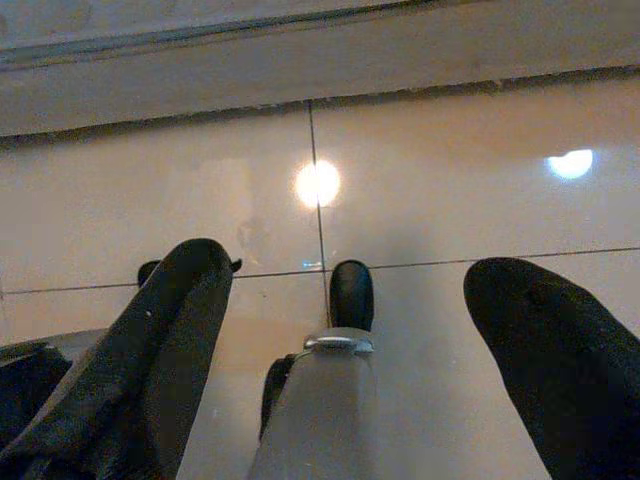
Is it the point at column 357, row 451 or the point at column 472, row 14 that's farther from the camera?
the point at column 472, row 14
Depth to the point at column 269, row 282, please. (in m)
0.66 metres
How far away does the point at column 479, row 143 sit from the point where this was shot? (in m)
0.62 metres
